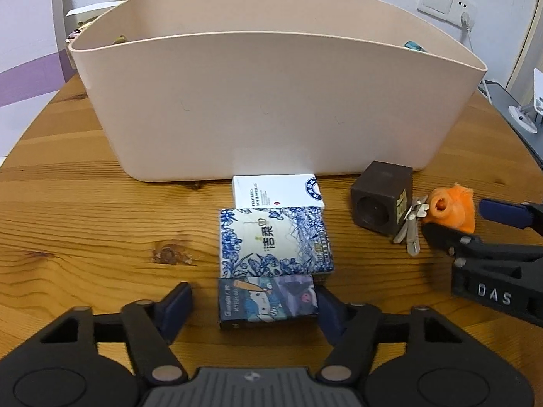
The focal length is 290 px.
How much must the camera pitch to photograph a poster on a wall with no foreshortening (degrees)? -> 51°
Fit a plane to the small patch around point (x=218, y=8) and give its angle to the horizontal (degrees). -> 86°
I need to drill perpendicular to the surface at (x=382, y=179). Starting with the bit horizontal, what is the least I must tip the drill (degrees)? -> 67°
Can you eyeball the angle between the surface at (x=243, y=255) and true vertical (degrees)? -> 84°
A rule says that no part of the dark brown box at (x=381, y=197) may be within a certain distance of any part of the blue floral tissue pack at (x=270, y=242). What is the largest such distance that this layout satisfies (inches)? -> 1 inch
